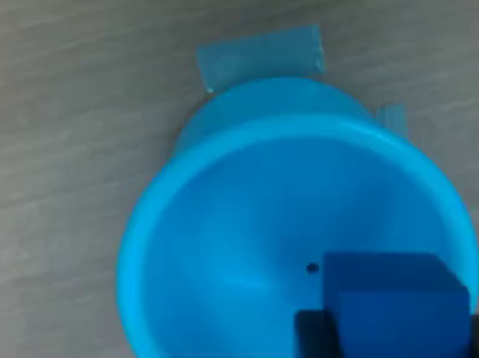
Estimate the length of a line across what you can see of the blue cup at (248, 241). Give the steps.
True size ≈ 9.2 cm
Endpoints: (119, 299), (431, 162)
Apparent size = √((431 - 119)² + (299 - 162)²) = 341 px
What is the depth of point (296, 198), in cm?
27.6
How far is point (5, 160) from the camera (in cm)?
27.5
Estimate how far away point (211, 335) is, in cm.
24.9
